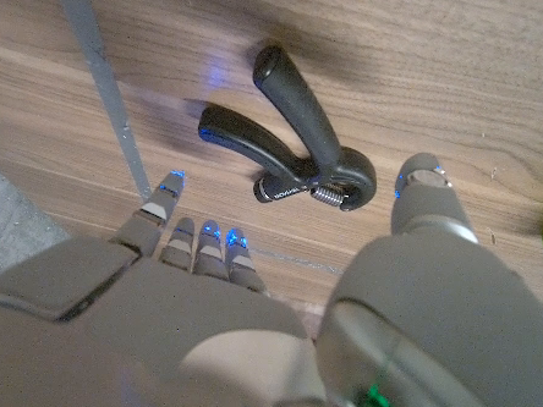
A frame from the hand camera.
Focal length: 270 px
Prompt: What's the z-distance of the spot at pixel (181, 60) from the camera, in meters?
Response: ~0.170 m

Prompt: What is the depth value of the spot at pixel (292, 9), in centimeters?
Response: ~14.0 cm

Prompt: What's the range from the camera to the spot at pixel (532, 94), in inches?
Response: ~6.4 in

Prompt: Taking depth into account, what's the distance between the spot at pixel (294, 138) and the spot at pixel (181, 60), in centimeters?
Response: ~9.4 cm

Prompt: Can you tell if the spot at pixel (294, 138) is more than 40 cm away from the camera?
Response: no

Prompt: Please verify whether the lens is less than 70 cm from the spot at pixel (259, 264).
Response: yes

